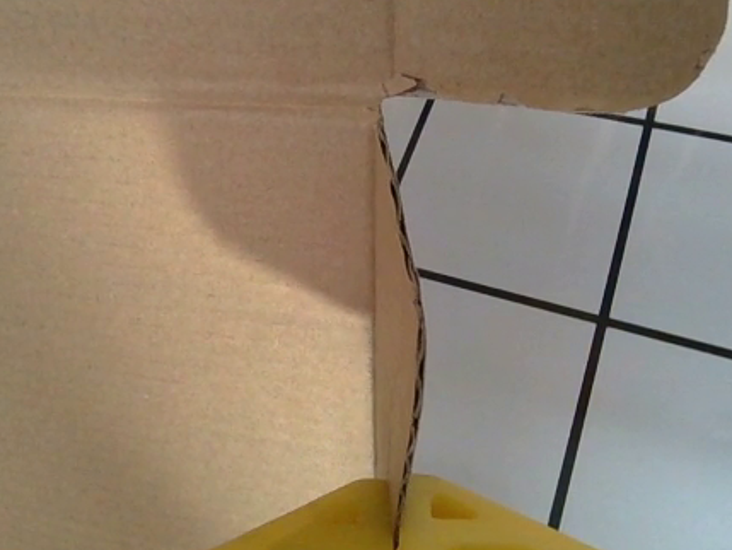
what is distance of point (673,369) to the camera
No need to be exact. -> From the viewpoint of this photo, point (673,369) is 25 cm away.
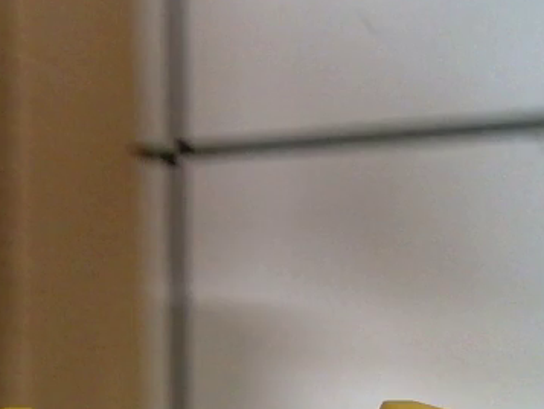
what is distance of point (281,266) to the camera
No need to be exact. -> From the viewpoint of this photo, point (281,266) is 15 cm away.
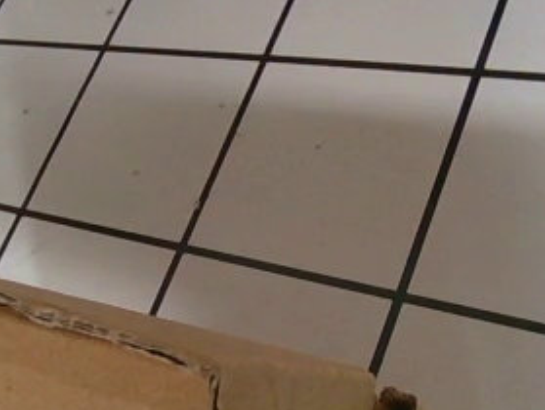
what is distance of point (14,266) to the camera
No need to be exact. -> From the viewpoint of this photo, point (14,266) is 37 cm away.
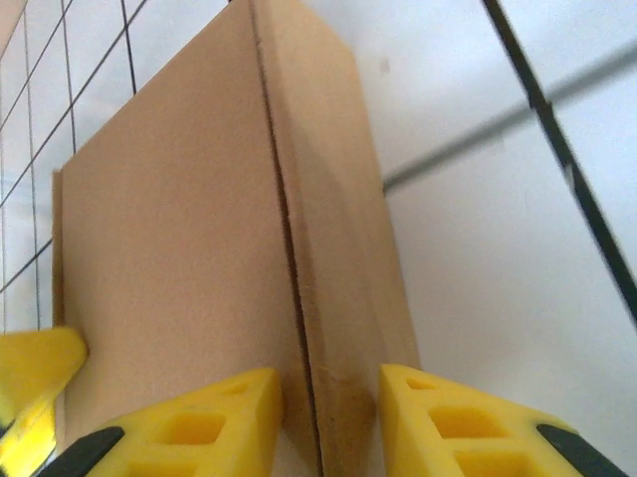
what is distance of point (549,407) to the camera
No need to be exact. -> From the viewpoint of this photo, point (549,407) is 10 cm away.
